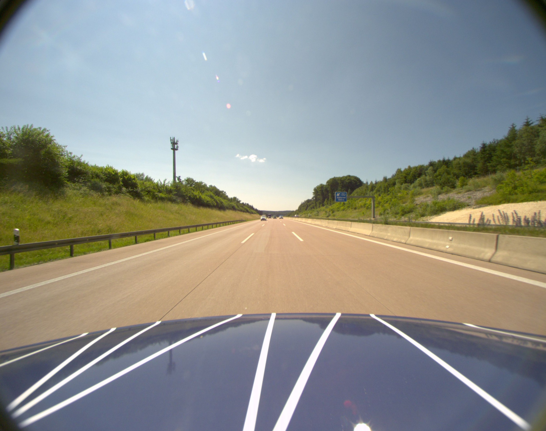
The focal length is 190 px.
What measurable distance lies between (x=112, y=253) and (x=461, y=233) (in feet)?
49.8

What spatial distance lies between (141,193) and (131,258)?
25.2 meters

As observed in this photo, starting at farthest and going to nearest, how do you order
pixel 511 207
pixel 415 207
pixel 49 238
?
1. pixel 415 207
2. pixel 511 207
3. pixel 49 238

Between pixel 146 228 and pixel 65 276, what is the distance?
14.1 m

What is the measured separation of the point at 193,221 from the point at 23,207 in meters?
18.6

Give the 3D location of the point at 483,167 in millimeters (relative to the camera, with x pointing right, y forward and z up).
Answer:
(65063, 59589, 15478)

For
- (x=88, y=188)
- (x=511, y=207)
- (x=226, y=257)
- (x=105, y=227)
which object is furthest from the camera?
(x=511, y=207)

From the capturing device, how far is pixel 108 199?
21.5m

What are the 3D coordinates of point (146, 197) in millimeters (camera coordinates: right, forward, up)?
(-20338, 30639, 3186)

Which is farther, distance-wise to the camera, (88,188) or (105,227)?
(88,188)

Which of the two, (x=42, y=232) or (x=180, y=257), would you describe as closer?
(x=180, y=257)

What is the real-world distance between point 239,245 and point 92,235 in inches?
414

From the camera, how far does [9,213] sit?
1128 centimetres

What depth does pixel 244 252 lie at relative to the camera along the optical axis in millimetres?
8774

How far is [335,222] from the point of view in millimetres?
20175

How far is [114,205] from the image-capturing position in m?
20.4

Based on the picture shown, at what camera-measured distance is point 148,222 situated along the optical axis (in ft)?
65.9

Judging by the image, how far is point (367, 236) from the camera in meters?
12.8

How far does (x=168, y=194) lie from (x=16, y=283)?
3647cm

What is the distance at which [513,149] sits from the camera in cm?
4956

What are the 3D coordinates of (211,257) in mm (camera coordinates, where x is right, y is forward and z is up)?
(-2559, 7844, -1645)

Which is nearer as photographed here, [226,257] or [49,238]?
[226,257]

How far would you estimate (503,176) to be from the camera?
3594 centimetres
